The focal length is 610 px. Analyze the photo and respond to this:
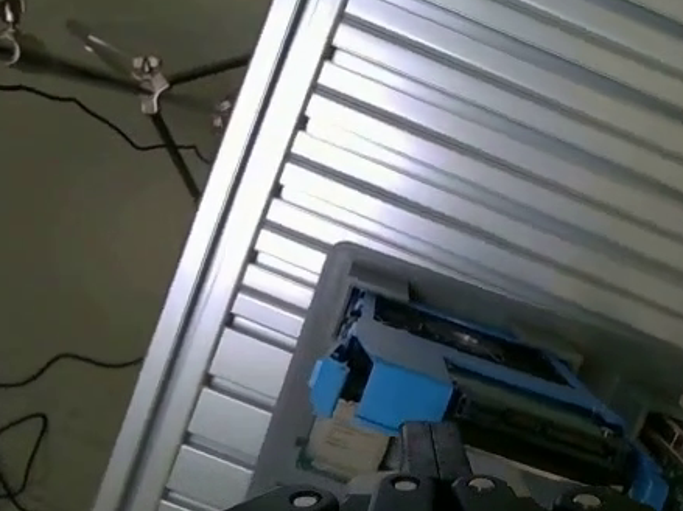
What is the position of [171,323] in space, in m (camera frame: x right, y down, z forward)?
(-0.098, 0.040, 0.361)

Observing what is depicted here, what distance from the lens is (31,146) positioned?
1269mm

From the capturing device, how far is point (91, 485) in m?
1.334

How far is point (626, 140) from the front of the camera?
32.4 centimetres

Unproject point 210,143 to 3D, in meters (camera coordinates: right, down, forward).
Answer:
(-0.239, -0.205, 1.149)

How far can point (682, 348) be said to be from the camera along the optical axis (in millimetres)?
336

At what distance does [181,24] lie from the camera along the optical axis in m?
1.207

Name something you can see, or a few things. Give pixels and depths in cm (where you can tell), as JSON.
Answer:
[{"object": "ribbed metal table", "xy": [584, 92], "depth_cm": 32.3}, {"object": "disk", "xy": [455, 371]}]

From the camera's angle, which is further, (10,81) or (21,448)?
(21,448)

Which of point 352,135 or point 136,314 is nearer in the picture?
point 352,135

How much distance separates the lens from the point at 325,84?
33.7 cm

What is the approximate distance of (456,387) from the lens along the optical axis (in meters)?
0.197

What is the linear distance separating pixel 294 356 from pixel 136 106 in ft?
3.326

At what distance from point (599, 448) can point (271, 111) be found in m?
0.240

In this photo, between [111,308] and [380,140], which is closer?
[380,140]

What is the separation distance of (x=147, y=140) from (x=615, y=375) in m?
1.084

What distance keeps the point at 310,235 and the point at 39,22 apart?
1.157 metres

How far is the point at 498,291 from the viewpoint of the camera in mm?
342
